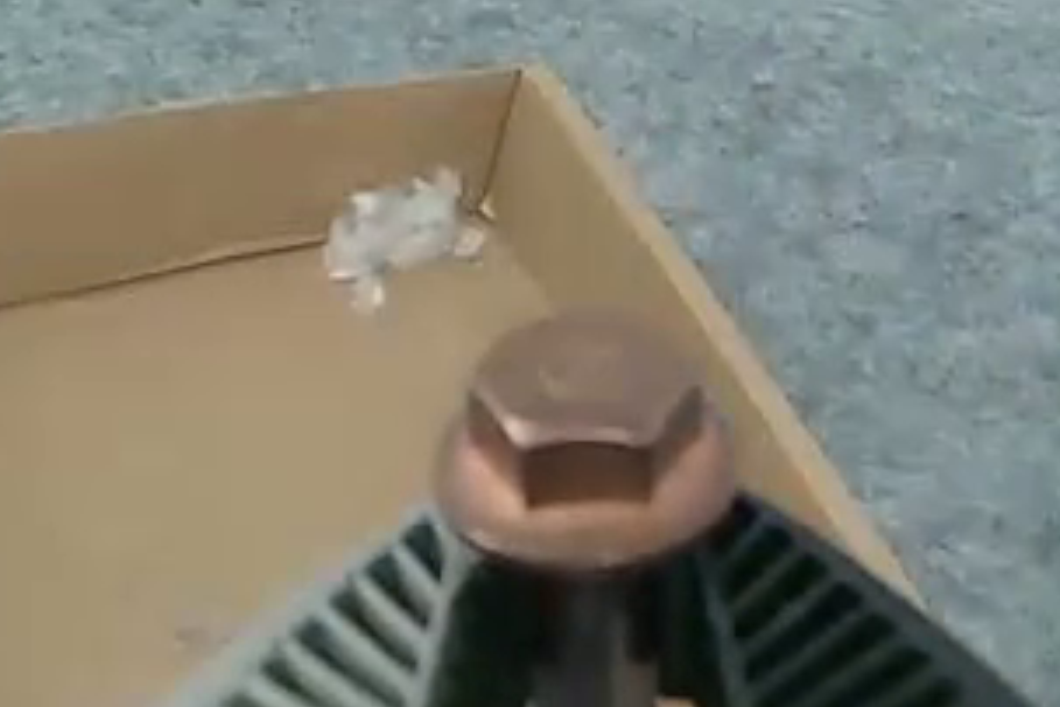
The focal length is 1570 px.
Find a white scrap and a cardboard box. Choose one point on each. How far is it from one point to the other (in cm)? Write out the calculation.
White scrap: at (397, 229), depth ~ 32.4 cm
Cardboard box: at (54, 404), depth ~ 28.9 cm
Gap in the image plane ~ 6.5 cm
Depth gap = 32.4 - 28.9 = 3.5 cm
Straight-line distance = sqrt(gap in the image plane**2 + depth gap**2) = sqrt(6.5**2 + 3.5**2) = 7.4 cm
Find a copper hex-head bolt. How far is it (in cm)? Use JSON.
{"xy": [582, 456], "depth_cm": 10.7}
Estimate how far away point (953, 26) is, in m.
0.440
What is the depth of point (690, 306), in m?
0.289
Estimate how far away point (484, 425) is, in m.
0.109
